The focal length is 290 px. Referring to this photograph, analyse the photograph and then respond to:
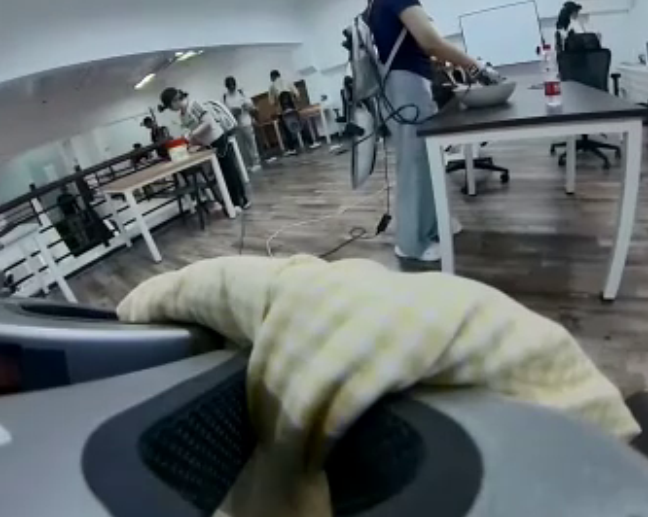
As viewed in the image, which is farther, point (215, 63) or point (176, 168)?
point (215, 63)

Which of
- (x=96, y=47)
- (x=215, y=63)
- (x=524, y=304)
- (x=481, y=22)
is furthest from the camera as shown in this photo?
(x=215, y=63)

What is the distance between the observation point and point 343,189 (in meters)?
2.777

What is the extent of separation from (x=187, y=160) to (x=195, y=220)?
0.841 metres

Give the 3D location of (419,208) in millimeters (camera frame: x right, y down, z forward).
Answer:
(472, -235, 1412)

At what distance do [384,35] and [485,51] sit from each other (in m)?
3.609

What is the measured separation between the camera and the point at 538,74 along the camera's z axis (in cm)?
314.9

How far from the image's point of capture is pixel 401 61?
43.92 inches

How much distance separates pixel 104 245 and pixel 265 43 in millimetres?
4092

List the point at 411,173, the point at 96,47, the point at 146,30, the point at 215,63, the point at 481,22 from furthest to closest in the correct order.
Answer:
the point at 215,63
the point at 481,22
the point at 146,30
the point at 96,47
the point at 411,173

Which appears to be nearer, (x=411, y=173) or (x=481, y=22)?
(x=411, y=173)

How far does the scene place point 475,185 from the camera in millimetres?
2125

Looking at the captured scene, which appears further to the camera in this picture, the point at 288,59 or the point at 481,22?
the point at 288,59

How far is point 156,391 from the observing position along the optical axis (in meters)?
0.078

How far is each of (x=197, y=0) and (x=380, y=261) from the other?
4315 mm

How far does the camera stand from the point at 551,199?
1.675 metres

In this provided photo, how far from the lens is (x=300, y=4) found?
401.0 centimetres

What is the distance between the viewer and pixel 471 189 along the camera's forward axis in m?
2.002

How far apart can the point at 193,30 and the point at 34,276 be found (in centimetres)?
368.5

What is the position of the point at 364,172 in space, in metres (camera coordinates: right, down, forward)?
(0.209, -0.427, 1.420)

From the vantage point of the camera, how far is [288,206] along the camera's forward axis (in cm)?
270.4

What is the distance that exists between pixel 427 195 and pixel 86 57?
3.597m

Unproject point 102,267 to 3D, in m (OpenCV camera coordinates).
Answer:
(-2.128, 0.151, 2.411)
